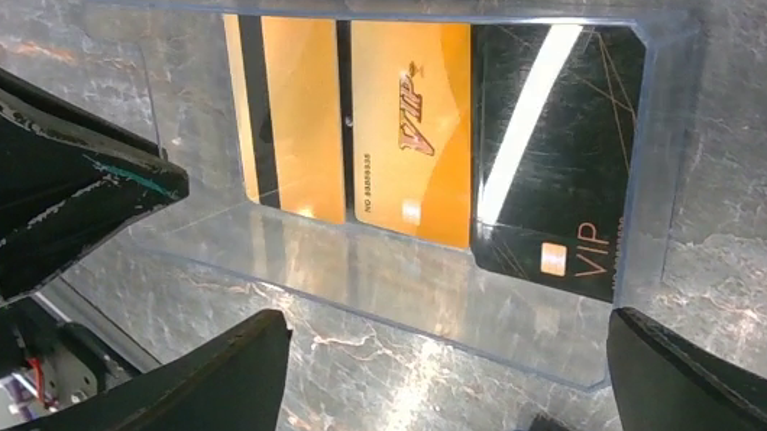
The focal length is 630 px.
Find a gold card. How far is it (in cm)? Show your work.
Pixel: (411, 58)
Endpoints: (410, 23), (410, 235)
Size in the image = 235 - 23 = 212 px
Real size ≈ 8.2 cm
Distance = focal length * real size / size in the image = 630 * 8.2 / 212 = 24.4 cm
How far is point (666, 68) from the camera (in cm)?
18.7
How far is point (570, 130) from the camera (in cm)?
20.8
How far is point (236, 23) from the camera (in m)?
0.27
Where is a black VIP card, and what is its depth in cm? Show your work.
Pixel: (556, 73)
Endpoints: (557, 286), (559, 24)
Size in the image = sqrt((559 - 557)^2 + (286 - 24)^2) = 262 px
Real size ≈ 9.1 cm
Distance = focal length * real size / size in the image = 630 * 9.1 / 262 = 21.9 cm
